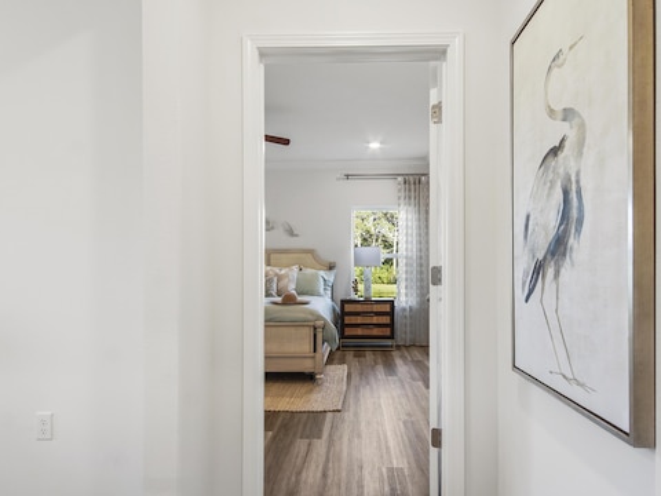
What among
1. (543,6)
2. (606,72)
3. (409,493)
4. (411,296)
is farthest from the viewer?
(411,296)

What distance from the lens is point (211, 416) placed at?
177 centimetres

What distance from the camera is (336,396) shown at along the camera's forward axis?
13.0ft

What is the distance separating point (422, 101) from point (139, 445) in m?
3.28

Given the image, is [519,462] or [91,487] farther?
[91,487]

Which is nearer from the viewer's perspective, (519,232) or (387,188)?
(519,232)

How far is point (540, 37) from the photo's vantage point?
4.22 feet

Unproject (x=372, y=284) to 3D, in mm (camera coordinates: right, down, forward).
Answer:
(613, 529, 6572)

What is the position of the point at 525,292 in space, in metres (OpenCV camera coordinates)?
(0.60, 0.14, 1.38)

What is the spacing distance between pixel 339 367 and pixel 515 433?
3.55 meters

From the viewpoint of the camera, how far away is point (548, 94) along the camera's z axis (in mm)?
1216

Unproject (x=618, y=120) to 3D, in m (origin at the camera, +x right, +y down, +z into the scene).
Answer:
(0.57, -0.25, 0.88)

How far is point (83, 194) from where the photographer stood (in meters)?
1.92

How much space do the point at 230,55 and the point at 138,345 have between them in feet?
4.08

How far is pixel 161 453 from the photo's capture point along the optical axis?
1.43m

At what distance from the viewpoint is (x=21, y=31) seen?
1.94 meters

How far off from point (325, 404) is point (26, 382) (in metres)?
2.29

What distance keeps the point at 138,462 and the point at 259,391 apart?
1.94 feet

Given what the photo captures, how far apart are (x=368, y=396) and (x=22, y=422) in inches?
105

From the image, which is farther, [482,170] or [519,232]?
[482,170]

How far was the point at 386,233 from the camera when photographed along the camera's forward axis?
6560 millimetres

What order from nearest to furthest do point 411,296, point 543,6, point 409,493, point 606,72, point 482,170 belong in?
point 606,72 < point 543,6 < point 482,170 < point 409,493 < point 411,296

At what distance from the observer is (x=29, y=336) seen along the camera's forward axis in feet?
6.39
